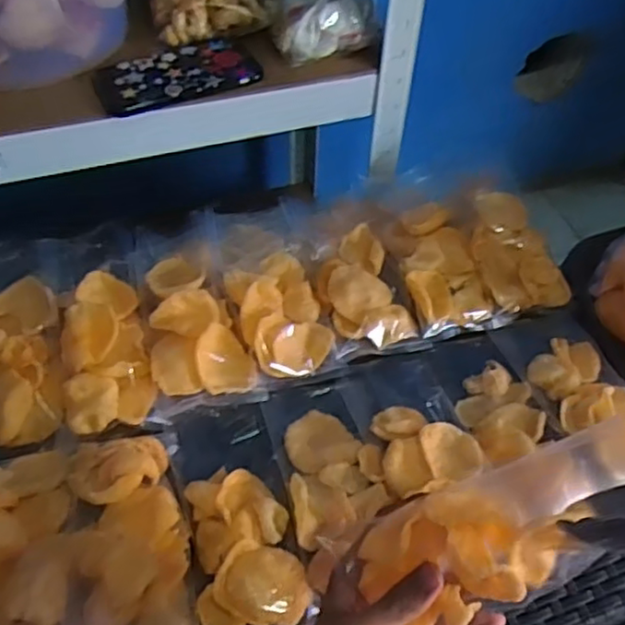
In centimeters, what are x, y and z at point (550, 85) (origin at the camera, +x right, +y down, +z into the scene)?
(43.0, -41.0, 118.7)

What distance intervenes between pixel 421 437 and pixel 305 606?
15.6 centimetres

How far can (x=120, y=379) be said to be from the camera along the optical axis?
0.550 metres

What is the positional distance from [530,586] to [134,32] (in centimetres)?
58.8

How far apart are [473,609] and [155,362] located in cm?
31.0

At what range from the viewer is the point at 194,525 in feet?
1.649

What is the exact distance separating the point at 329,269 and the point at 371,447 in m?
0.177

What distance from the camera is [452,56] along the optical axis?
133.7 centimetres

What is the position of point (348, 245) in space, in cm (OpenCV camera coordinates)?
(3.6, -6.5, 64.2)

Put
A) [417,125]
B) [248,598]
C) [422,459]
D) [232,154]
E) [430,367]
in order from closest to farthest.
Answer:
[248,598]
[422,459]
[430,367]
[232,154]
[417,125]

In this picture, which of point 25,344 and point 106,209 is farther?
point 106,209

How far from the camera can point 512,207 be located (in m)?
0.654

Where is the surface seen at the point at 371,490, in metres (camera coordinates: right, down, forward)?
(0.046, 0.141, 0.518)

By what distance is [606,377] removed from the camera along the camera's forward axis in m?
0.592

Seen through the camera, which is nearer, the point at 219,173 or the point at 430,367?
the point at 430,367

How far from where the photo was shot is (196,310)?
576mm

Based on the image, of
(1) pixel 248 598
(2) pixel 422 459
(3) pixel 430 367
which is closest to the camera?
(1) pixel 248 598

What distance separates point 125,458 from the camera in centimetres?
50.4

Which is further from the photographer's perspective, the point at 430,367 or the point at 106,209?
the point at 106,209

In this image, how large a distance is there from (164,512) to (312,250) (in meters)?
0.283

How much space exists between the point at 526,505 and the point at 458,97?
107.2 cm

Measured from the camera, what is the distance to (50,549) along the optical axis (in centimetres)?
46.8

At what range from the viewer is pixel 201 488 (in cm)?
51.5
